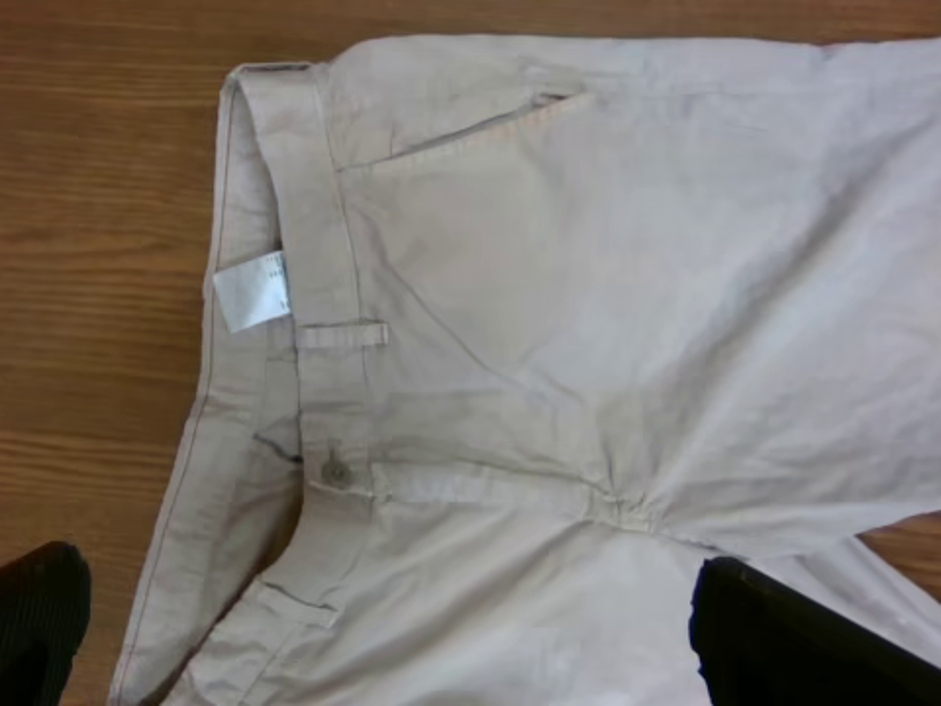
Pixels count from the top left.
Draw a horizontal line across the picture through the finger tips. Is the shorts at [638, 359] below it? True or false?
False.
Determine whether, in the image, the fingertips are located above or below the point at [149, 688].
In the image, the fingertips are above the point at [149, 688].
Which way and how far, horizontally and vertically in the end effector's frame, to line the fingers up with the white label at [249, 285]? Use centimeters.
Move 8.7 centimeters to the left and 6.0 centimeters down.
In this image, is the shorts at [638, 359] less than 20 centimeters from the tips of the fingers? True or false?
False.
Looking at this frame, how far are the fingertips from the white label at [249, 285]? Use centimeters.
Around 31.1 centimeters, I'd say.
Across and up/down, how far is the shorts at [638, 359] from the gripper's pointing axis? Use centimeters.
To center the shorts at [638, 359] on the tool axis, the gripper moves 15.1 centimeters to the right and 10.4 centimeters down.
